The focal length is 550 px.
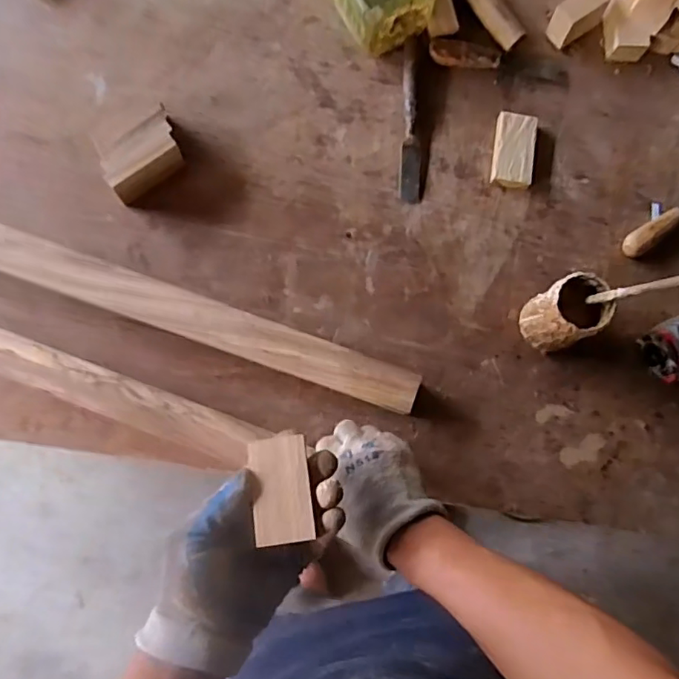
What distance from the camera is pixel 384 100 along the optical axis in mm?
678

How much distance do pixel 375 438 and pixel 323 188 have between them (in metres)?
0.30

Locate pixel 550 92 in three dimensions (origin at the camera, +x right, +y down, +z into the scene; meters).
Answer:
(0.253, -0.290, 0.687)

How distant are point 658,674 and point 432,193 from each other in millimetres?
519

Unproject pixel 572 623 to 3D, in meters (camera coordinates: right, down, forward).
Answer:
(0.158, 0.192, 0.348)

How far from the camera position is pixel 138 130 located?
0.61m

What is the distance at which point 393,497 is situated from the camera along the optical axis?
1.569 ft

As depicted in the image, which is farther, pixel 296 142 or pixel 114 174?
pixel 296 142

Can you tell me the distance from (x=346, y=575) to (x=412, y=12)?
1.07 metres

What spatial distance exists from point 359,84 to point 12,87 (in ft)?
1.25

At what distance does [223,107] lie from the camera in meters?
0.67

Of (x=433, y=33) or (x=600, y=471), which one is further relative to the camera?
(x=433, y=33)

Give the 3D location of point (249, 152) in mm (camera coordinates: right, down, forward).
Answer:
(-99, -206, 655)

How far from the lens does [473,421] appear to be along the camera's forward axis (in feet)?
2.00

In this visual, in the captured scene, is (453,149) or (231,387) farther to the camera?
(453,149)

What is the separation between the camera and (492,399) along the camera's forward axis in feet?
2.04

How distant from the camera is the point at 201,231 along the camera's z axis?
64.0 cm

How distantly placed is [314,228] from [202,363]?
0.20m

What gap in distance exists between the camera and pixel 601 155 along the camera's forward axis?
0.67 m

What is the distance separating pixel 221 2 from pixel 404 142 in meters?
0.26

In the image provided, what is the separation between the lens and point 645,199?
0.69 meters
